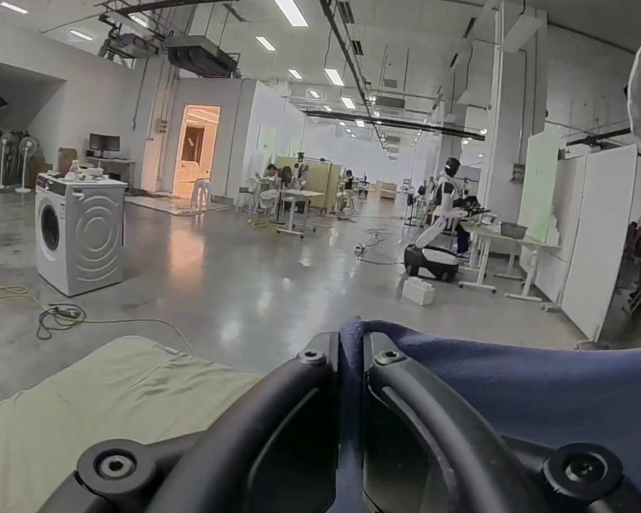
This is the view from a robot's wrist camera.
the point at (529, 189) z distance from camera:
3.7 m.
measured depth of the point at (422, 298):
3.1 m.
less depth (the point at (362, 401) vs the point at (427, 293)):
The point at (362, 401).
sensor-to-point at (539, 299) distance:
3.3 m.
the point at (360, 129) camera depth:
6.9 m.
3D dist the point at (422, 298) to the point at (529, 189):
2.3 m.
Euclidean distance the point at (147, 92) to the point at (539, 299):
8.4 m.
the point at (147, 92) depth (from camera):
6.1 m.
